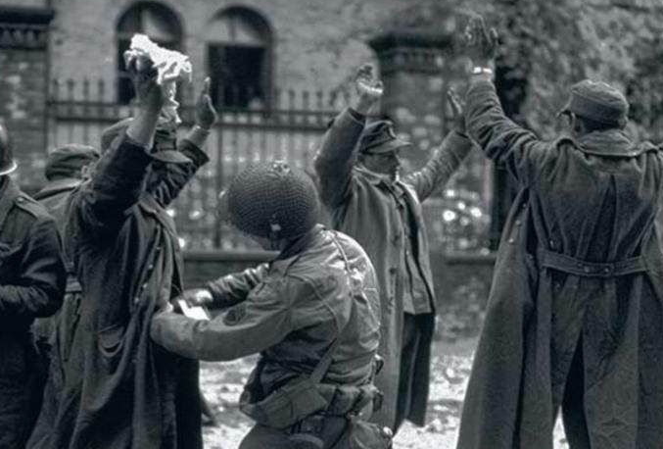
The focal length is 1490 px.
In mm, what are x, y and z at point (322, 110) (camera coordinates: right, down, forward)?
(-116, -1477, 19357)

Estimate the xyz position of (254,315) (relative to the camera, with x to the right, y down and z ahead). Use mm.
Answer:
(-274, 321, 5254)

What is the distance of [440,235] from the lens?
17.9 metres

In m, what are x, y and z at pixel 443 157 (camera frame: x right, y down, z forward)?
(0.63, -0.38, 8.39)

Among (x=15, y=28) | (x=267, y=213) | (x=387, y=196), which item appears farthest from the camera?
(x=15, y=28)

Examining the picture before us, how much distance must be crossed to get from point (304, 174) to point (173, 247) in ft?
2.45

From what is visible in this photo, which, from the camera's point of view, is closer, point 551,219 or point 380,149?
point 551,219

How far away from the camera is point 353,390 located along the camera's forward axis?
543 centimetres

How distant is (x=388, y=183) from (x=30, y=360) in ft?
8.31

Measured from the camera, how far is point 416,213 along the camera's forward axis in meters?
7.97

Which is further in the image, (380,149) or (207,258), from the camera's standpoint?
(207,258)

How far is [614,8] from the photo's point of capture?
18558mm

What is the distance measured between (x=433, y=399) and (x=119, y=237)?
22.8 ft

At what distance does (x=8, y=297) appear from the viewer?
5701mm

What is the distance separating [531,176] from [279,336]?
1.77 metres

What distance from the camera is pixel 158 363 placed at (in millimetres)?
5647

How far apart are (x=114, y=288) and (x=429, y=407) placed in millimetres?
6588

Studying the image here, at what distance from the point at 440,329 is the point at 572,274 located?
36.5 feet

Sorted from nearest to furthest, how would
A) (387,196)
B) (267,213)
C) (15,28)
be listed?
(267,213)
(387,196)
(15,28)

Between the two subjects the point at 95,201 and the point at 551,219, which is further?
the point at 551,219

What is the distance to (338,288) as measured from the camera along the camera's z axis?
17.5ft

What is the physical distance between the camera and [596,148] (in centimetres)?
648

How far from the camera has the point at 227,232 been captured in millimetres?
18309
